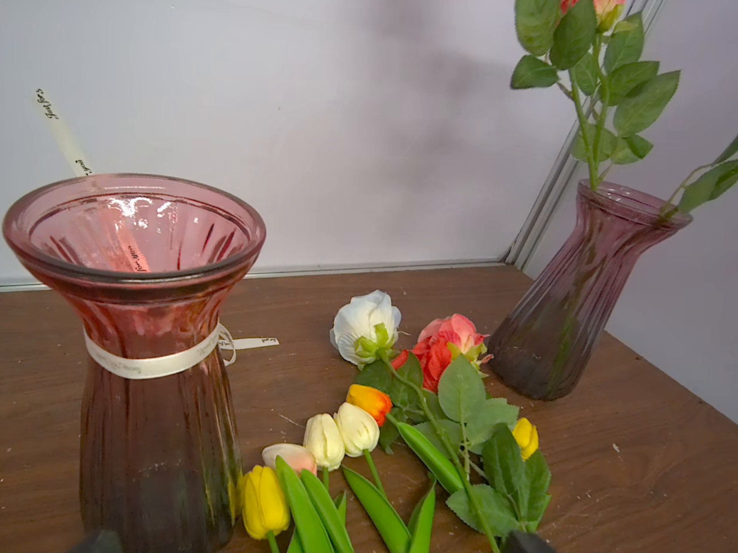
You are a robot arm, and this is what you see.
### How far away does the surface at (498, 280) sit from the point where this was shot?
742 millimeters from the camera.

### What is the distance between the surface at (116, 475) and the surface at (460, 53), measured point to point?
Roughly 596 millimeters.

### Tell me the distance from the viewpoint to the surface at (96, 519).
Close to 192 millimeters.

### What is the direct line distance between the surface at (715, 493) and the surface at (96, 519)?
About 570 millimeters.

